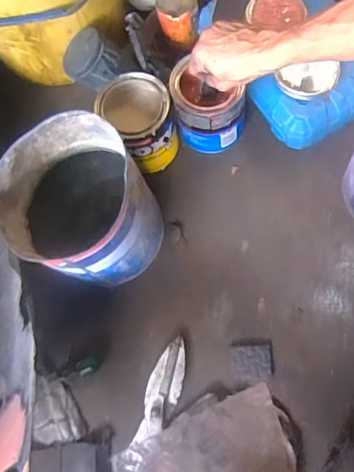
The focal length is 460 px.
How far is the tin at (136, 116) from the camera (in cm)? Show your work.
Endpoints: (114, 79), (176, 157)
True size: about 14.8 cm
Size in the image = sqrt((176 - 114)^2 + (157 - 79)^2) = 100 px
Distance from the camera = focal length * true size / size in the image = 460 * 14.8 / 100 = 68.1 cm
